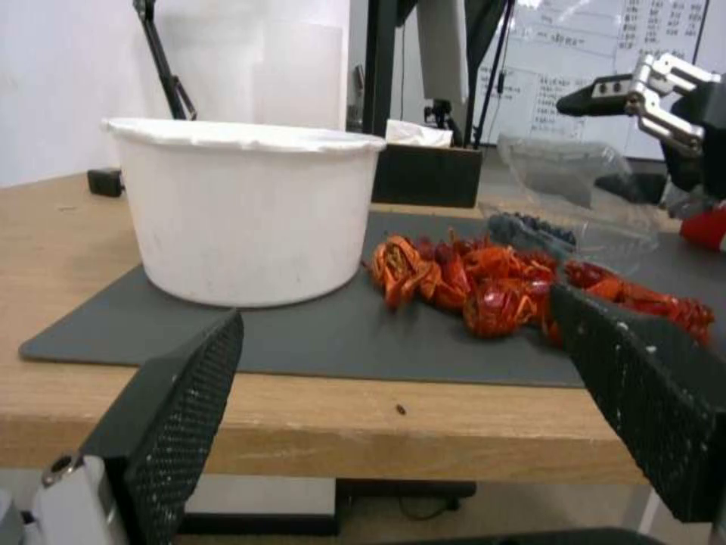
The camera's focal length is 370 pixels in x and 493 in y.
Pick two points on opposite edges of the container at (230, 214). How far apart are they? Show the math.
True size: about 17.9 cm
Edge pixels: (130, 207), (365, 224)
Apparent size = sqrt((365 - 130)^2 + (224 - 207)^2) = 236 px
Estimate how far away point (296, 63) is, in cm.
72.1
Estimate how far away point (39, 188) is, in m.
0.554
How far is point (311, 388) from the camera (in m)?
0.207
